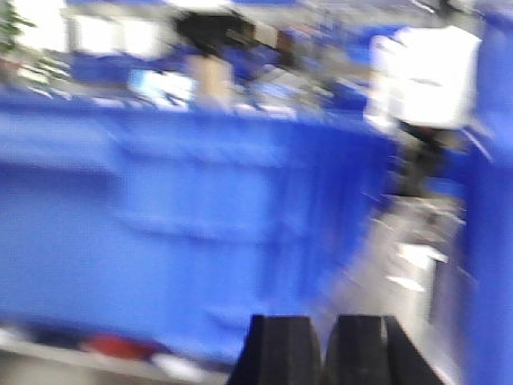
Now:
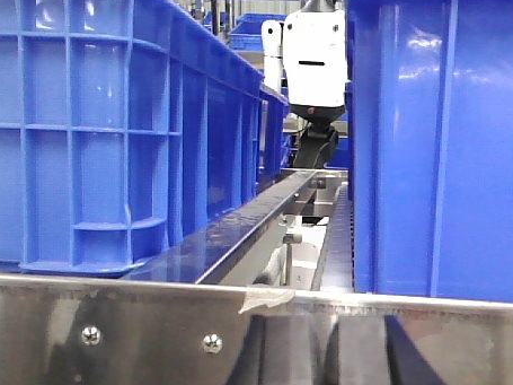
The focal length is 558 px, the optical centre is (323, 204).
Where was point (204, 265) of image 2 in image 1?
hidden
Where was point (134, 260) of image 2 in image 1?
hidden
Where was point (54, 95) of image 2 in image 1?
[215, 202]
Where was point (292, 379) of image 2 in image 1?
moved
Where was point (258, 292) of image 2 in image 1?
out of view
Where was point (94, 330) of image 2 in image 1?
out of view
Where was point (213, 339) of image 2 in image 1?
out of view
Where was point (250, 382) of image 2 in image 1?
on the gripper
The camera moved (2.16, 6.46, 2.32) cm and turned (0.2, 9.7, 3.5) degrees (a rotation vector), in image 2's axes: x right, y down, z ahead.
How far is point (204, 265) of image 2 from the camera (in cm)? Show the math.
Same point in image 1: hidden, so can't triangulate
Depth: about 33.6 cm
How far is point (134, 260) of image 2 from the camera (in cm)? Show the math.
Same point in image 1: hidden, so can't triangulate
Depth: about 33.0 cm
